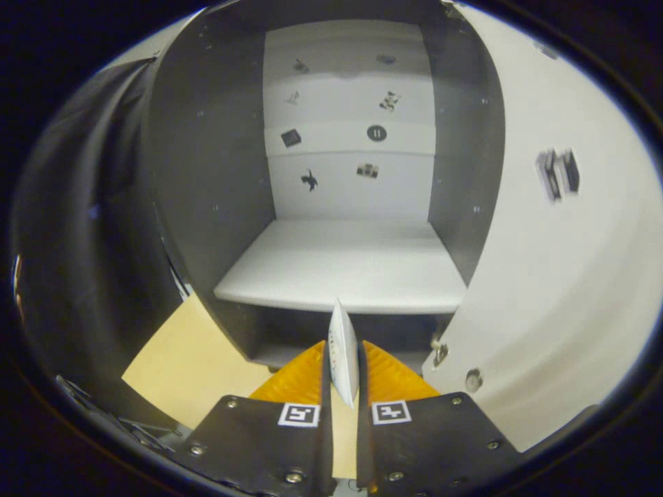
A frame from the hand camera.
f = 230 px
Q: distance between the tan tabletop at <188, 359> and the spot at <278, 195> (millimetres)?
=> 549
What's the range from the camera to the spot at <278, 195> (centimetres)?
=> 48.7
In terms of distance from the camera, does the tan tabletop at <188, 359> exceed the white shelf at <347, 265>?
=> yes
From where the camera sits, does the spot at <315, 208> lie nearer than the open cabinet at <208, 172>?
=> no
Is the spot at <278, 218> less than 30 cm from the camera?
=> no
